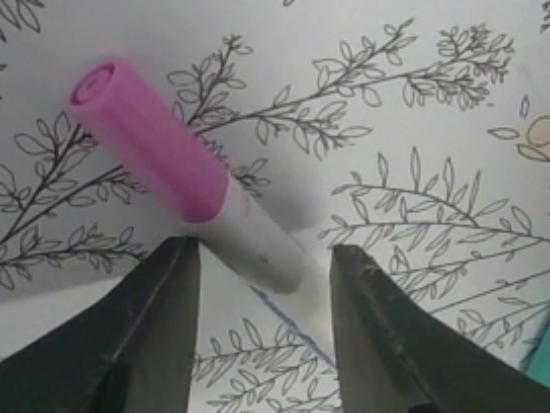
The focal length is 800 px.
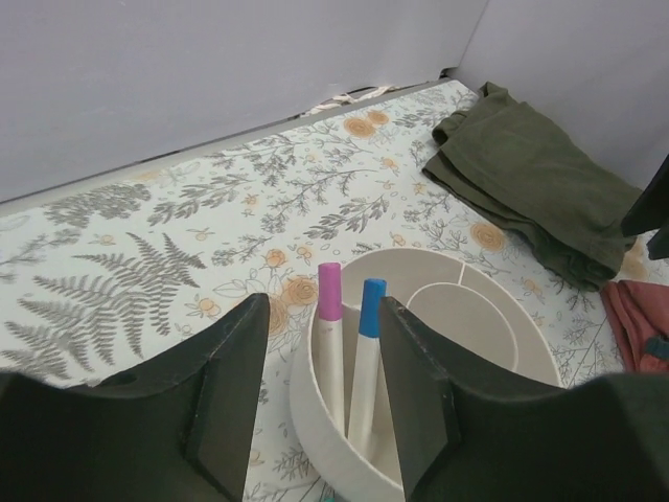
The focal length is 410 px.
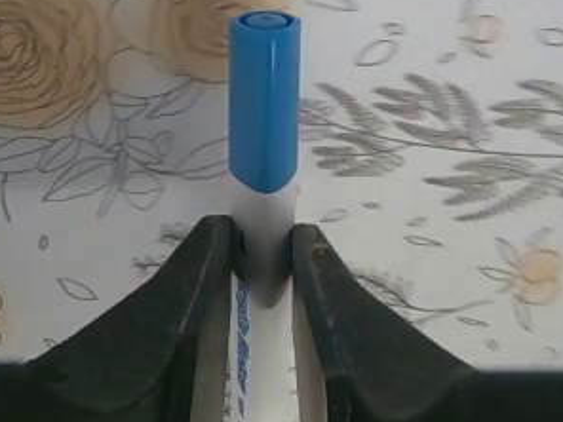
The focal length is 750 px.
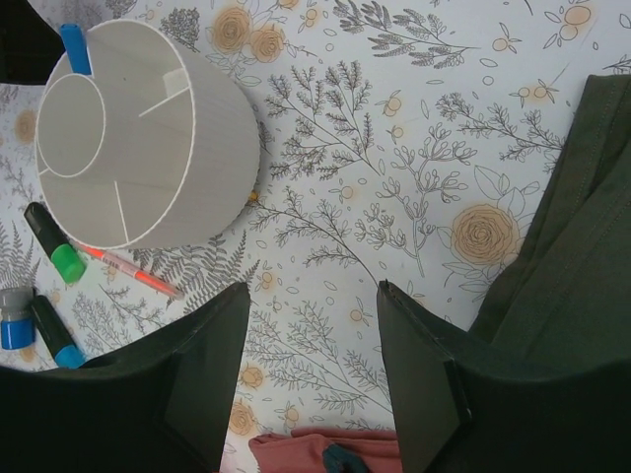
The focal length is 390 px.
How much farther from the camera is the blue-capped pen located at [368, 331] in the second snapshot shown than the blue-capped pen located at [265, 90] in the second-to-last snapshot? 9.2 cm
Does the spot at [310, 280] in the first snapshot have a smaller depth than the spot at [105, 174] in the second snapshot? yes
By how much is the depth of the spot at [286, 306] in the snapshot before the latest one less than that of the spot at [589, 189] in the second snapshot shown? 32.3 cm
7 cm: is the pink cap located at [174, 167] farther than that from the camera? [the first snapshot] yes
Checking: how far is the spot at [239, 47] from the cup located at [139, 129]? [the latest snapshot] 13.4 cm
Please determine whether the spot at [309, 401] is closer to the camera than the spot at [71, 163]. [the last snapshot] no
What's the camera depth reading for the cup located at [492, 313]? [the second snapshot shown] 22.1 cm
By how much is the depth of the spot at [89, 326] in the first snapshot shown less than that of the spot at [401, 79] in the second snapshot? 52.5 cm
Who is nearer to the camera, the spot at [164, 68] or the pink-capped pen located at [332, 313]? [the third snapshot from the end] the pink-capped pen located at [332, 313]
